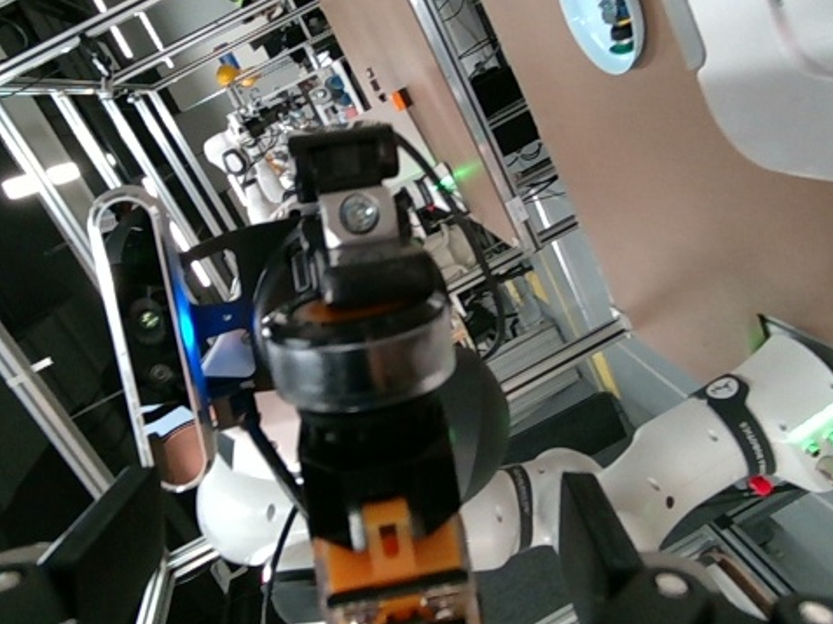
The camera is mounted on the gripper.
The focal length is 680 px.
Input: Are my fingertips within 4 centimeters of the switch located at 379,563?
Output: yes
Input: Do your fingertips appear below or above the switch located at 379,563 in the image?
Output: above
